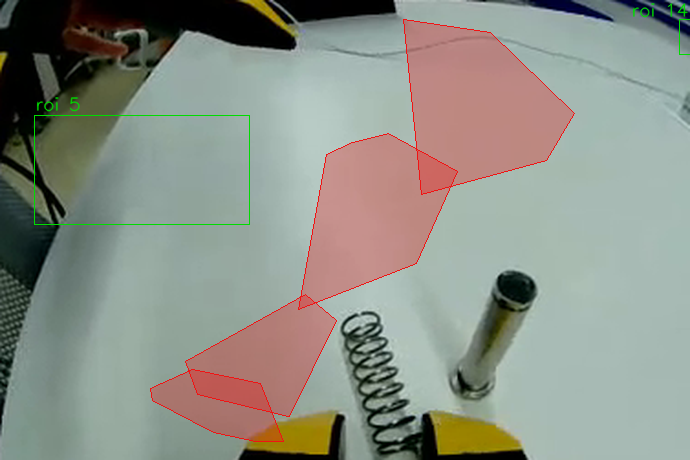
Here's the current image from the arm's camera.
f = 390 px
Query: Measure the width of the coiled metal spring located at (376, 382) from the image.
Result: Approx. 1.7 centimeters.
